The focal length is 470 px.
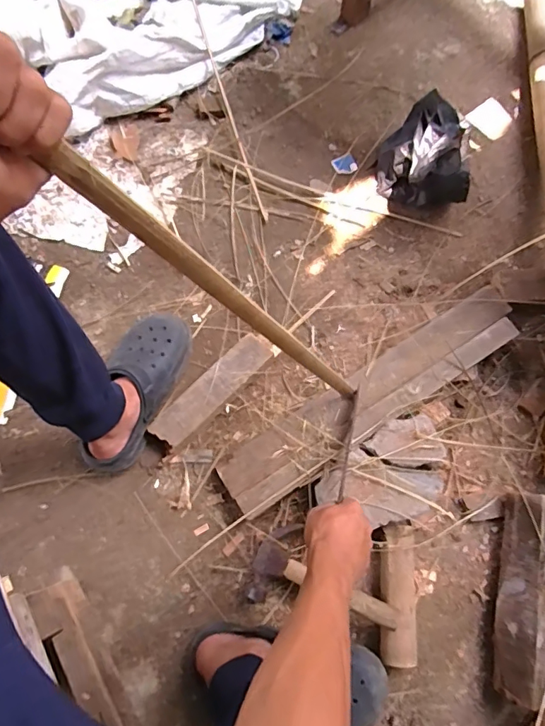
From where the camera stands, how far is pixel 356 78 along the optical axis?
98.5cm

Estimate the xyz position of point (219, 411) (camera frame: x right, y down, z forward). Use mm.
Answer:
(-89, 83, 801)

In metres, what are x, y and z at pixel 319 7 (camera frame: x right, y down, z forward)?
(0.106, -0.805, 1.066)

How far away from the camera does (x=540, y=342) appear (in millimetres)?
827

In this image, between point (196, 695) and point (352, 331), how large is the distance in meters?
0.61

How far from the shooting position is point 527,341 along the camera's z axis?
82.6cm

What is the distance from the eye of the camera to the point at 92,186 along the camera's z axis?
0.31m

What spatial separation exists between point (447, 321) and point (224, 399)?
0.40 metres

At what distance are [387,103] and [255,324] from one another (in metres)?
0.73

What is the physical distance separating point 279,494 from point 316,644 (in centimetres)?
34.4

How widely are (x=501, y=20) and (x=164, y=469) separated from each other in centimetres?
117.0

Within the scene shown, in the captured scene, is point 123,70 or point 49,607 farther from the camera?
point 123,70

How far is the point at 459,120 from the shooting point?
0.87 meters

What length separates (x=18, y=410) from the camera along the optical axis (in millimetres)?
818

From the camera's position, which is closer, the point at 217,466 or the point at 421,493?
the point at 421,493

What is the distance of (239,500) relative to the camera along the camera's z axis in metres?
0.71

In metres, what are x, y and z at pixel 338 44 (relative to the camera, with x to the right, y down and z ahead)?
(0.143, -0.694, 1.024)

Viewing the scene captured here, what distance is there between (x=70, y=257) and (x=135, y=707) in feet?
2.47

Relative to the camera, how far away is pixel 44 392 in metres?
0.56

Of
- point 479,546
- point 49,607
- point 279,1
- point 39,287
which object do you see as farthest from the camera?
point 279,1

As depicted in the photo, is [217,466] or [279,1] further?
[279,1]

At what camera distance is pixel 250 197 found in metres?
0.92

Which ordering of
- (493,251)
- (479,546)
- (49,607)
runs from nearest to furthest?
(49,607) → (479,546) → (493,251)
